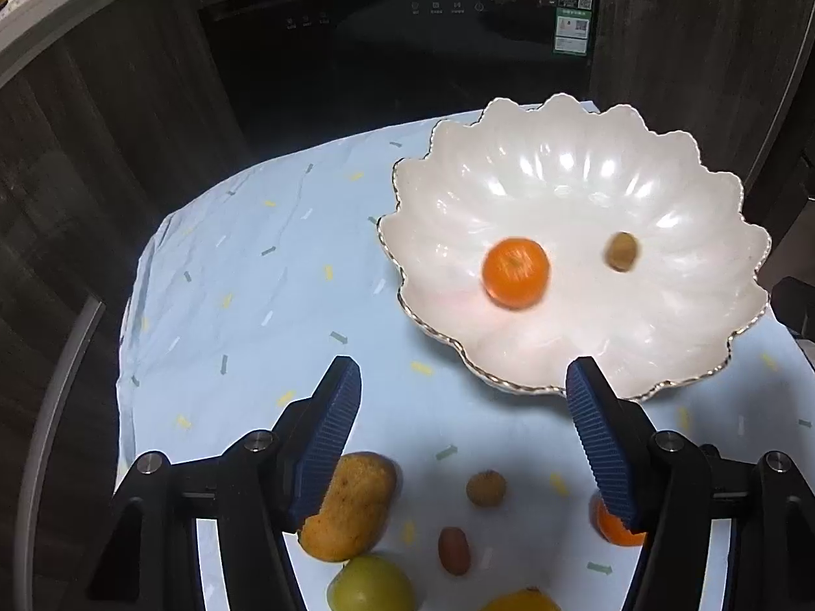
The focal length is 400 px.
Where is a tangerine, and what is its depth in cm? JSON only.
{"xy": [516, 269], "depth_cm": 26.5}
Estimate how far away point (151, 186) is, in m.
0.47
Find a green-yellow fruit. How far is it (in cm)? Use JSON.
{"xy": [372, 594], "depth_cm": 14.2}
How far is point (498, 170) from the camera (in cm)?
34.4
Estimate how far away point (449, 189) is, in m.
0.32
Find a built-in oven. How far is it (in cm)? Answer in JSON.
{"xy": [357, 32], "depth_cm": 47.1}
